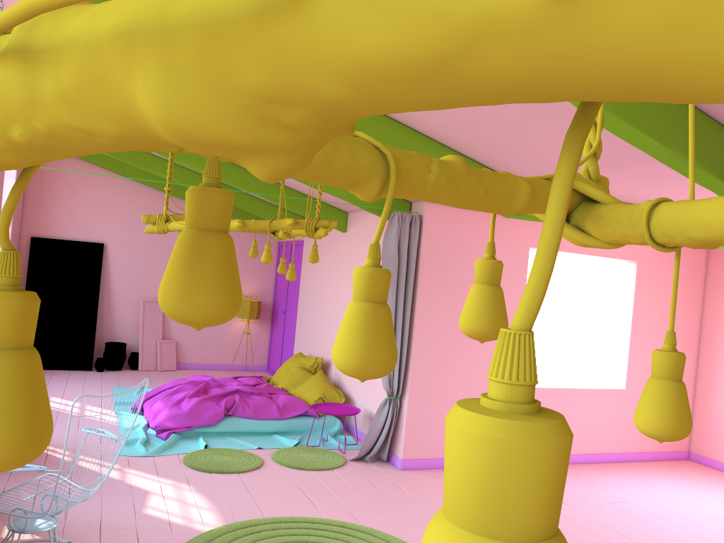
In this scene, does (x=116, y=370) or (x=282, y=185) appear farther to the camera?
(x=116, y=370)

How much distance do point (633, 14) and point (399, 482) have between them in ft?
21.4

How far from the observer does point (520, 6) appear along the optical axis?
9.0 inches

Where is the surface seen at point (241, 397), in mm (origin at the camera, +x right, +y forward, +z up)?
(-1510, 7852, -1490)

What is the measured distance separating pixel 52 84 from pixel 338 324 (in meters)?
8.56

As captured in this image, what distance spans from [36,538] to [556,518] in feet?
16.7

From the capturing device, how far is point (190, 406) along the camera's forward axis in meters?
7.37

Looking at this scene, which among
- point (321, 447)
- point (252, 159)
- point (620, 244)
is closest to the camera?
point (252, 159)

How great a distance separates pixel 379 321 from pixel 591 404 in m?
7.55

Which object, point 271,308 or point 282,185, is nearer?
point 282,185

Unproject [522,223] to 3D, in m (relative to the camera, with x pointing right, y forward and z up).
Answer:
(1.86, 7.27, 0.65)

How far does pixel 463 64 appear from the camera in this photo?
259 mm

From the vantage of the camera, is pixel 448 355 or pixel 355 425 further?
pixel 355 425

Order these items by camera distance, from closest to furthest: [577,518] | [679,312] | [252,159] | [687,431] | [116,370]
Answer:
1. [252,159]
2. [687,431]
3. [577,518]
4. [679,312]
5. [116,370]

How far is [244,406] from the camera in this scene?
25.2 feet

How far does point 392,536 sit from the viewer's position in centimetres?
492

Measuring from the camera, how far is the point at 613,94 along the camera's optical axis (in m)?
0.25

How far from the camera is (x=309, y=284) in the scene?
1032cm

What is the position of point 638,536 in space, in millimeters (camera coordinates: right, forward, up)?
(2435, 5516, -2266)

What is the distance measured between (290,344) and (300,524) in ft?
20.4

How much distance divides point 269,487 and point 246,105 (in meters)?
5.97

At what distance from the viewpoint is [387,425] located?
6851 mm

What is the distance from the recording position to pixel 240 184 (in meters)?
8.33
